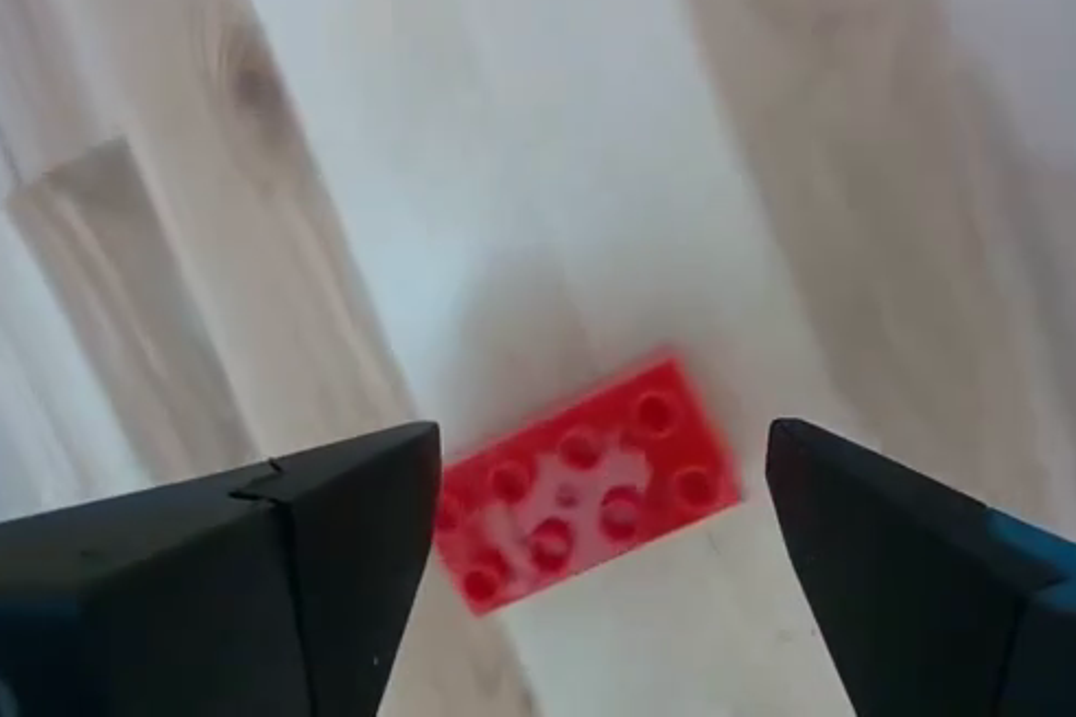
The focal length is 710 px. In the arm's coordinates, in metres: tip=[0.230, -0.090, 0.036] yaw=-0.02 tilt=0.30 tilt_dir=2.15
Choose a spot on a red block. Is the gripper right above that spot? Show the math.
Red block: pixel (611, 473)
Going straight down, the gripper lands at: (618, 411)
Error right in the image ≈ -0.002 m
Error up in the image ≈ -0.012 m
Image right, in the arm's axes = (cos(yaw), sin(yaw)) = (cos(-0.02), sin(-0.02)) = (1.000, -0.020)
Image up, in the arm's axes = (-sin(yaw), cos(yaw)) = (0.020, 1.000)
Move = error right × image right + error up × image up = -0.002 × (1.000, -0.020) + (-0.012) × (0.020, 1.000) = (-0.002, -0.012) m
Goal = tip + move = (0.230, -0.090) + (-0.002, -0.012) = (0.228, -0.102) m
Length of the move = √((-0.002)² + (-0.012)²) = 0.012 m
Lined up (within 0.02 m)? 0.012 < 0.02, so yes
